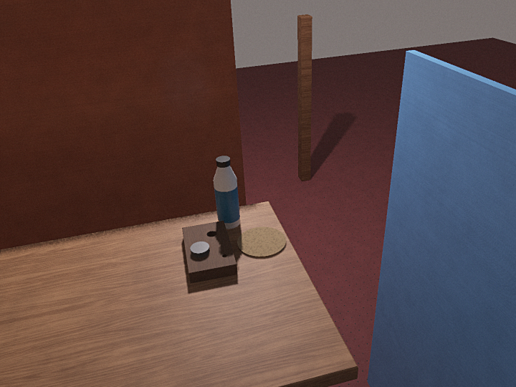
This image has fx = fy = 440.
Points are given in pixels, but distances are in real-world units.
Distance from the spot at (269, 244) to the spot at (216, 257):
12 cm
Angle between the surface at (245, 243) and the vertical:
90°
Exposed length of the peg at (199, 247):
1 cm
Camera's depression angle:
31°
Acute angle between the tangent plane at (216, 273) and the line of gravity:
0°
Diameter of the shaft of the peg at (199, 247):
4 cm
